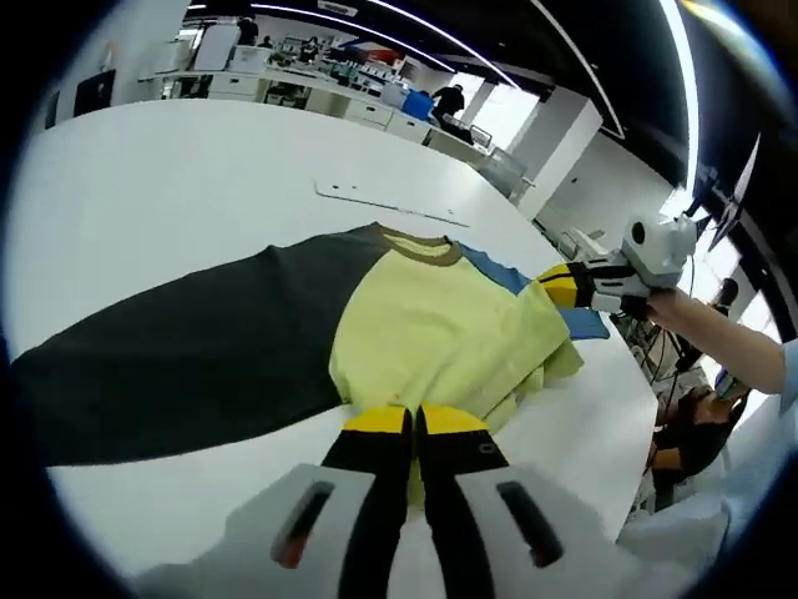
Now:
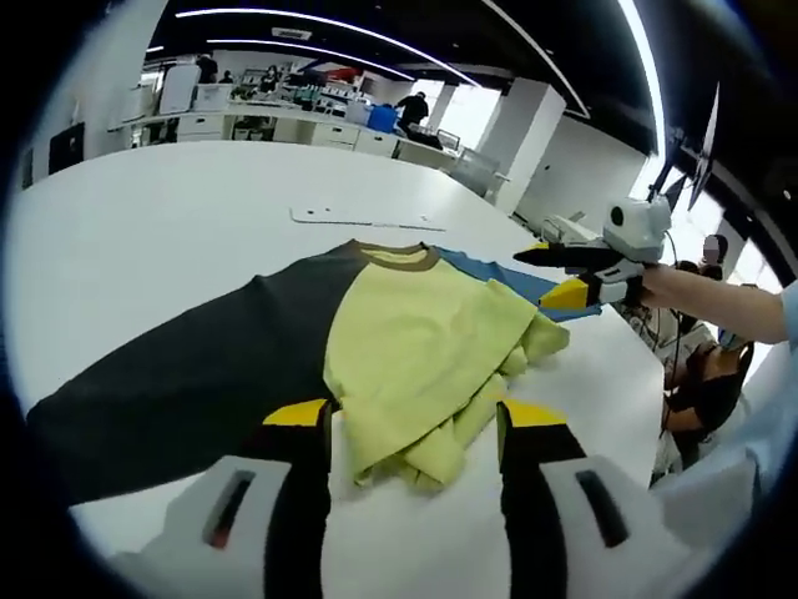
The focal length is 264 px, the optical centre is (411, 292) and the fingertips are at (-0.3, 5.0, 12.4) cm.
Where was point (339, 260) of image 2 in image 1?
[360, 241]
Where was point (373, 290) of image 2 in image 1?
[391, 279]
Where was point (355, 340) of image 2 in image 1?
[367, 330]
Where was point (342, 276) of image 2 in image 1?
[360, 259]
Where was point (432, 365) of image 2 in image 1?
[444, 368]
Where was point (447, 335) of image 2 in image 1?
[463, 338]
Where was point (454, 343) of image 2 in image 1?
[470, 349]
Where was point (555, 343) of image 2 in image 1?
[569, 367]
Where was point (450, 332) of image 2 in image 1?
[467, 336]
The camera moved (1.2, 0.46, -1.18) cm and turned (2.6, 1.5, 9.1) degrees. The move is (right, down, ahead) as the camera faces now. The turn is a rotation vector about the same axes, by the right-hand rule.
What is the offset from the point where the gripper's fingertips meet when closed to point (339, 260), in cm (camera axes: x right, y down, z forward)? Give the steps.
In image 1: (360, 241)
Lens distortion: small
Corrected for the turn = (360, 241) rotated by (-2.6, -1.5, -9.1) degrees = (347, 262)
Parallax in x = 347 − 339 = 8 px, too small to triangulate
Depth ≈ 28.9 cm
Right of the camera ≈ -8.1 cm
Down from the camera ≈ -3.6 cm
From the fingertips = (right, down, depth) − fingertips = (-8.1, -3.6, 28.9) − (-0.3, 5.0, 12.4) = (-7.8, -8.6, 16.5) cm
If I closed now, would that point be between the fingertips? no
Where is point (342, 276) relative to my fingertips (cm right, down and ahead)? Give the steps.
In image 1: (360, 259)
Lens distortion: small
Corrected for the turn = (360, 259) rotated by (-2.6, -1.5, -9.1) degrees = (349, 280)
Parallax in x = 349 − 342 = 7 px, too small to triangulate
Depth ≈ 26.8 cm
Right of the camera ≈ -7.2 cm
Down from the camera ≈ -1.7 cm
From the fingertips = (right, down, depth) − fingertips = (-7.2, -1.7, 26.8) − (-0.3, 5.0, 12.4) = (-6.9, -6.7, 14.4) cm
If I closed now, would that point be between the fingertips? no
